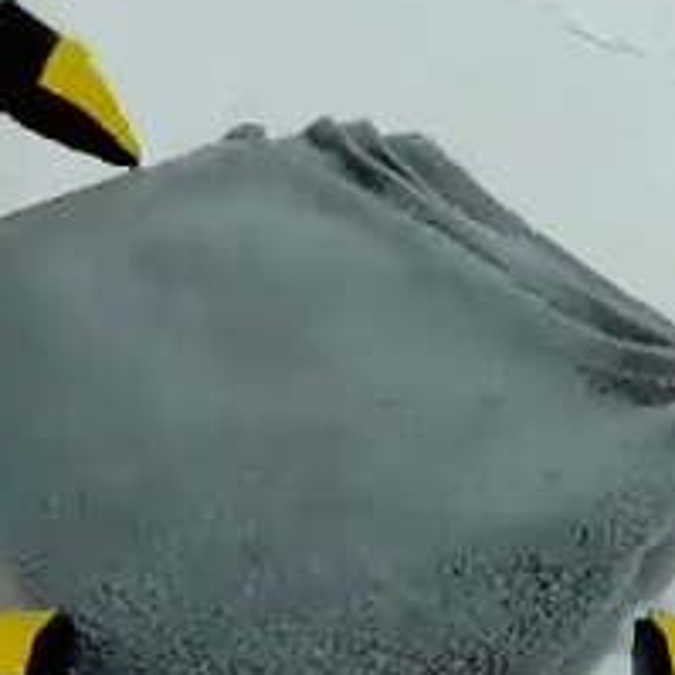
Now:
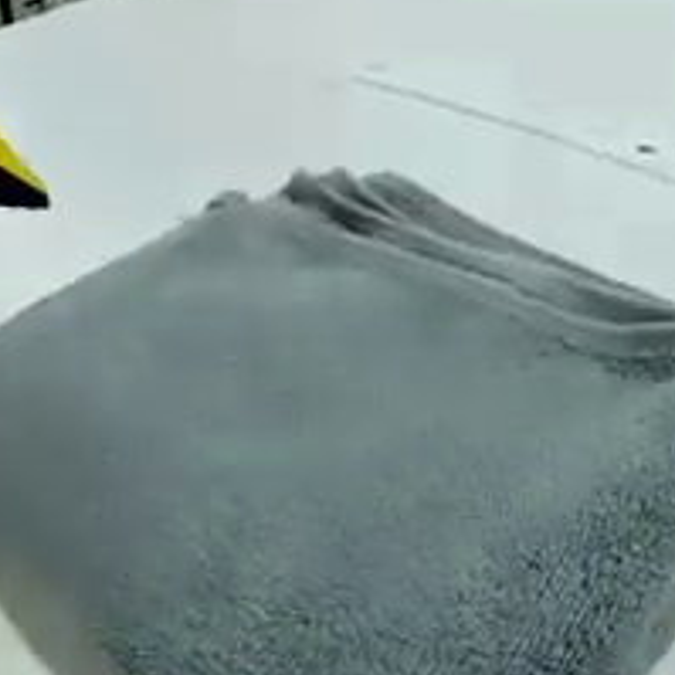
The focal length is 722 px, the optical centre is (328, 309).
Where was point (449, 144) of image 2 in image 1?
[581, 54]
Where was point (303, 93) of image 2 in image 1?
out of view
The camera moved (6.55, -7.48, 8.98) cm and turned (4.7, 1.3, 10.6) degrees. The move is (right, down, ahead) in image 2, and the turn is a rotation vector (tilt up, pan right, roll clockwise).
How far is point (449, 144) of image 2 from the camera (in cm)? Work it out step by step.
Same point in image 1: (581, 54)
Lens distortion: too large to triangulate
Depth by eye ~ 37.5 cm
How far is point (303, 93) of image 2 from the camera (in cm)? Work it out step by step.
Same point in image 1: out of view, so can't triangulate
Depth by eye ~ 44.6 cm
